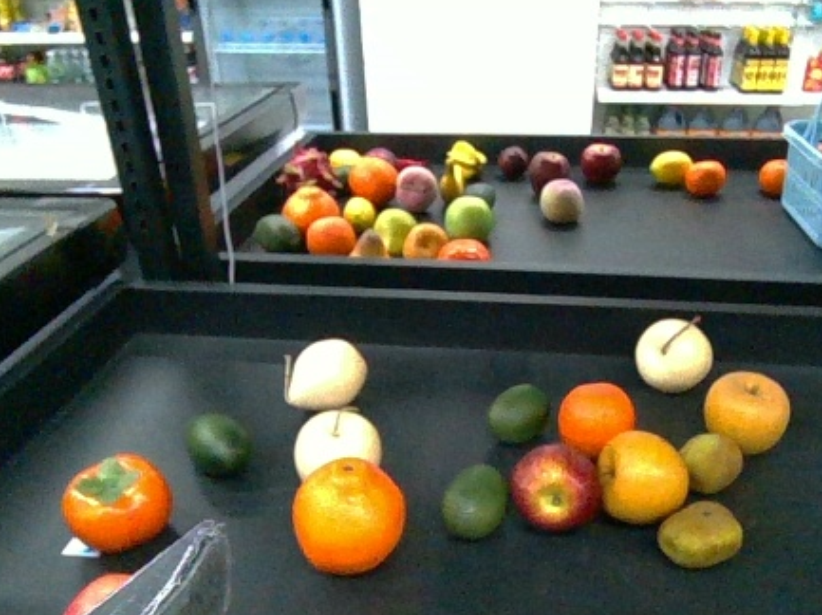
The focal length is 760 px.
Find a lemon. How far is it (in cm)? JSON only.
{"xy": [669, 167], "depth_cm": 182.2}
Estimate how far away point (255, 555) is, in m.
0.70
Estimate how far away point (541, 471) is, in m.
0.71
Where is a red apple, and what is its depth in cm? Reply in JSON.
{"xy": [555, 484], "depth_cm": 70.3}
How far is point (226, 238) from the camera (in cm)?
125.7
